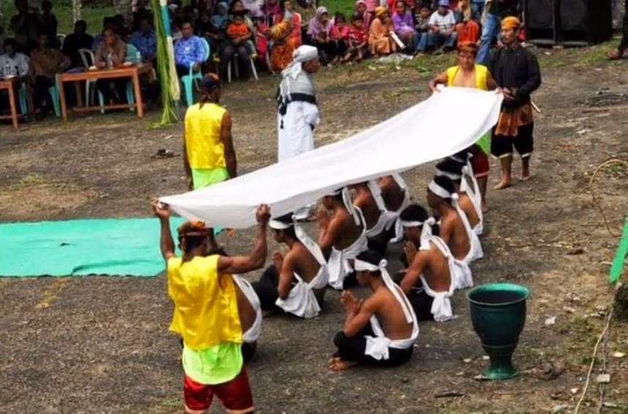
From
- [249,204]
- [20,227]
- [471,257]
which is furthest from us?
[20,227]

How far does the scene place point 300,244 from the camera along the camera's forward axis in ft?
26.3

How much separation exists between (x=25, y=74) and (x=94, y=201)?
17.8ft

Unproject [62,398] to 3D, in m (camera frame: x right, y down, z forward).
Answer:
(-1.53, 1.16, 7.12)

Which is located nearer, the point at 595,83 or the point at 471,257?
the point at 471,257

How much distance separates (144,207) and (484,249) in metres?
3.77

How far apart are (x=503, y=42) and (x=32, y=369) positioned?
5097 millimetres

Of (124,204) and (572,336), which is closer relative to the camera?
(572,336)

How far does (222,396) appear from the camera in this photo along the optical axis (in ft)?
20.2

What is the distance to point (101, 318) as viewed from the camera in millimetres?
8469

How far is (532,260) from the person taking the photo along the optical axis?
349 inches

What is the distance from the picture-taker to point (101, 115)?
16.8m

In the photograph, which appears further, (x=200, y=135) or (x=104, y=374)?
(x=200, y=135)

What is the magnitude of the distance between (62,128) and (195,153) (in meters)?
7.64

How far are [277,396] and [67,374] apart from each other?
1.50m

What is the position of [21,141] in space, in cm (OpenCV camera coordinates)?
(-387, -86, 1548)

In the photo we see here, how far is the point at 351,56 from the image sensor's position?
1891 centimetres

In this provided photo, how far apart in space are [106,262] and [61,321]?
131 centimetres

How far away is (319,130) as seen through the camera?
14.2m

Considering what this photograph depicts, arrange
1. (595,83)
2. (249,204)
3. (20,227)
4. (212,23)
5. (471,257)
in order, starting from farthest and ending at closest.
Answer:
1. (212,23)
2. (595,83)
3. (20,227)
4. (471,257)
5. (249,204)

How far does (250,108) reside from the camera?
1612 cm

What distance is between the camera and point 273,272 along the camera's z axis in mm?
8281

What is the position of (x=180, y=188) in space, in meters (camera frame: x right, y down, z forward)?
(-1.37, -0.19, 12.00)
